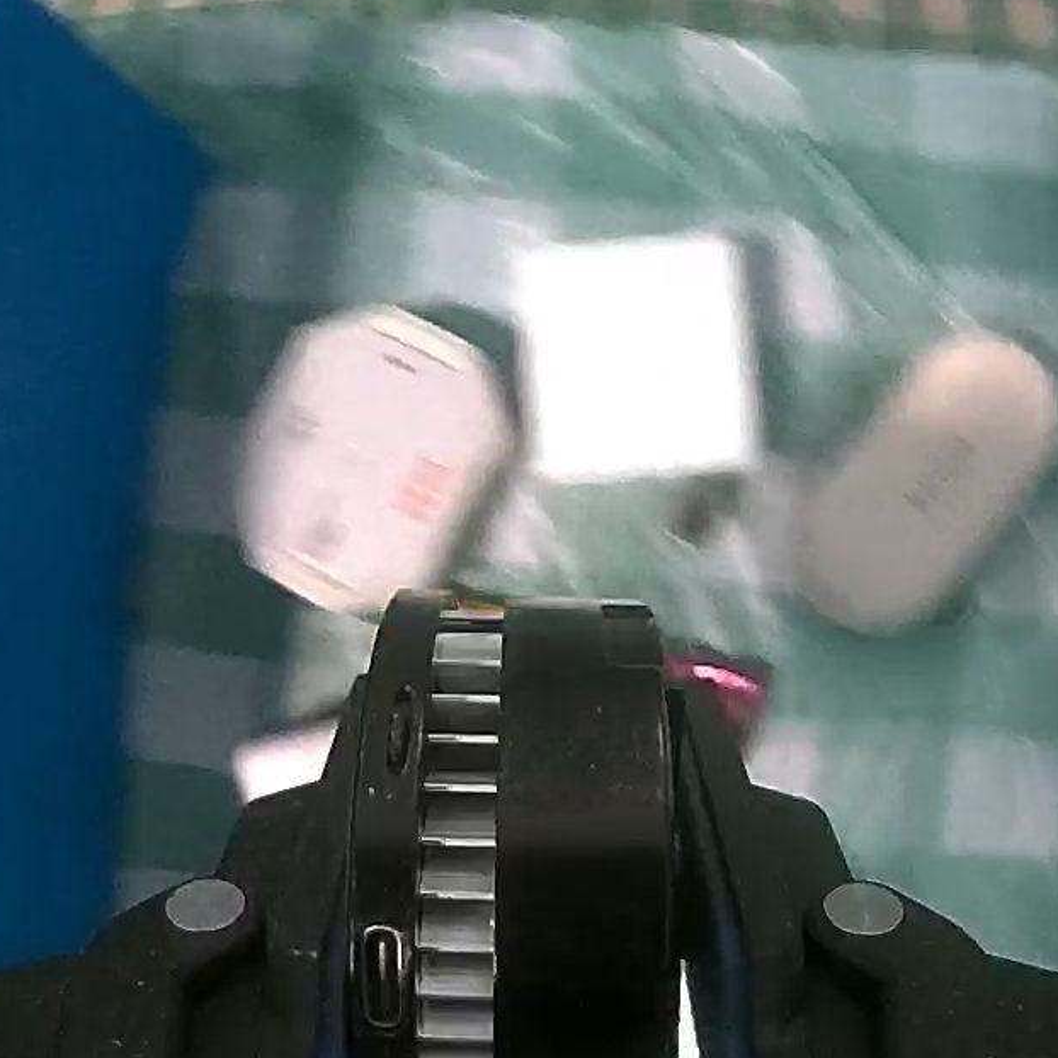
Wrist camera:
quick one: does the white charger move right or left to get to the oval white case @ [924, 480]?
right

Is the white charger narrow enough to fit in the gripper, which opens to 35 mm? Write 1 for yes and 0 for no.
0

